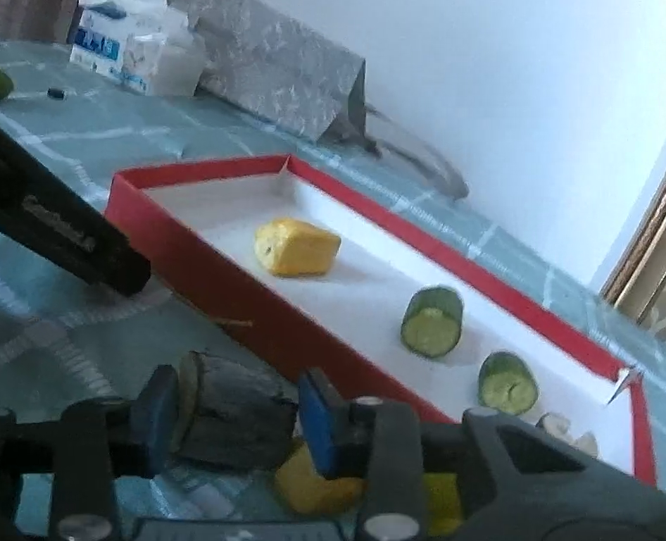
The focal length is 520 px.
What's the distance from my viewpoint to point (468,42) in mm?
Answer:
It's about 774 millimetres away.
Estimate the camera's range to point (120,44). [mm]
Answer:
I'd say 489 millimetres.
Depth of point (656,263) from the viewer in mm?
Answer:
646 millimetres or so.
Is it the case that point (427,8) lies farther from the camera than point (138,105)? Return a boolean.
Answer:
True
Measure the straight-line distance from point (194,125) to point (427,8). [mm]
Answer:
My estimate is 513 millimetres.
